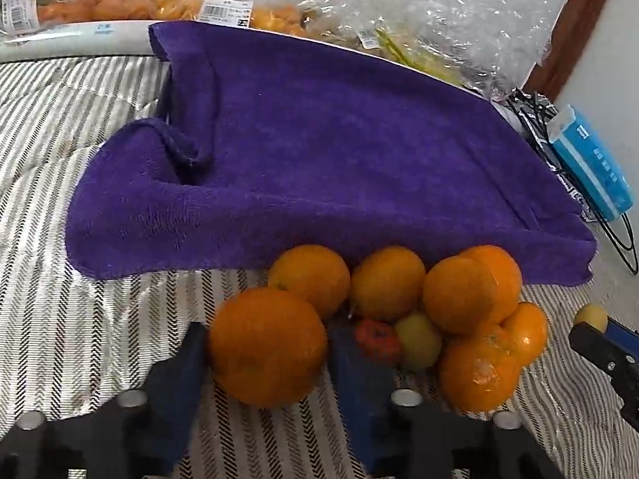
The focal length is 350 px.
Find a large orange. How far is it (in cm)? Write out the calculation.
Position in the image: (266, 336)
Edges: (210, 328), (321, 366)
Apparent size = sqrt((321 - 210)**2 + (366 - 328)**2) = 117 px
Physical size ~ 3.7 cm
Distance = focal length * physical size / apparent size = 350 * 3.7 / 117 = 11.1 cm
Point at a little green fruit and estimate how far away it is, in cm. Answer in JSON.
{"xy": [420, 336], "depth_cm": 13.2}
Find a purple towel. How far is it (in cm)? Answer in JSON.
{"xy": [284, 142], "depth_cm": 21.4}
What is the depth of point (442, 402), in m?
0.14
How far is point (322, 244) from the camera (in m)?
0.15
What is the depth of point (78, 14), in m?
0.26
